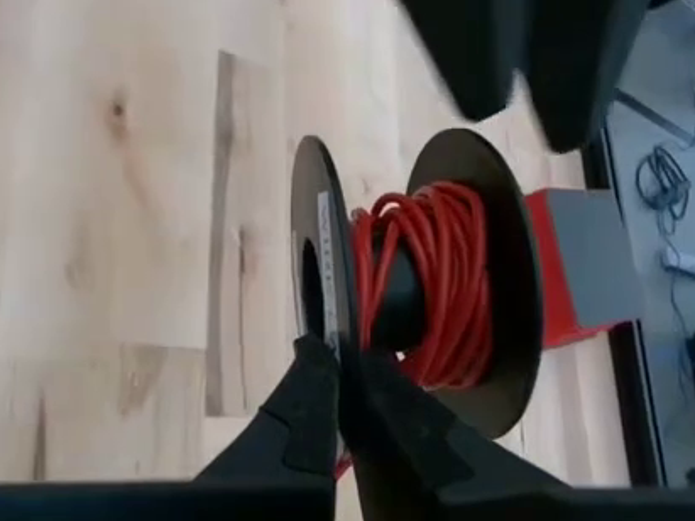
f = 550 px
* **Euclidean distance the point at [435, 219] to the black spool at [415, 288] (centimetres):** 1.6
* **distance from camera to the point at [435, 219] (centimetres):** 12.4
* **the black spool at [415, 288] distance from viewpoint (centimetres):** 11.9
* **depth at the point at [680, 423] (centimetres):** 210.3
